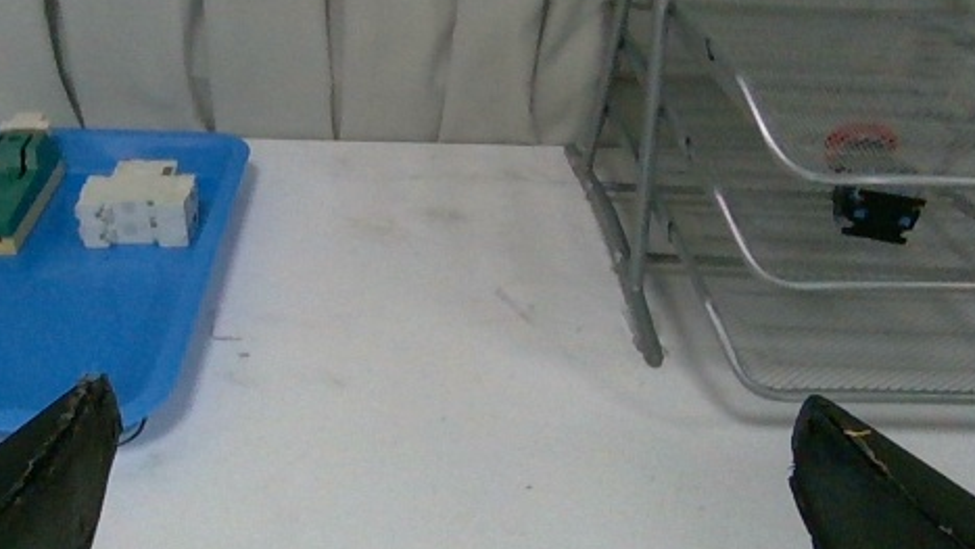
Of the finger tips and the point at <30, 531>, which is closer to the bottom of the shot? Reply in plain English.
The point at <30, 531> is closer to the bottom edge than the finger tips.
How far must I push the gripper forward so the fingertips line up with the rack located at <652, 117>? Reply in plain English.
Moving straight along its axis, the tool tip reaches the level of the rack located at <652, 117> after 37.8 centimetres.
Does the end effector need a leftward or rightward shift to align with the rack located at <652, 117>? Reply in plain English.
Relative to the gripper, the rack located at <652, 117> is on the right.
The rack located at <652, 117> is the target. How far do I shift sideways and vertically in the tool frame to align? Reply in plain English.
Aligning the claw with the rack located at <652, 117> in the tool frame takes 16.1 centimetres right and 12.9 centimetres down.
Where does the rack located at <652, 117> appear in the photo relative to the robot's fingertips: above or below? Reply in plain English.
In the photo, the rack located at <652, 117> is above the robot's fingertips.
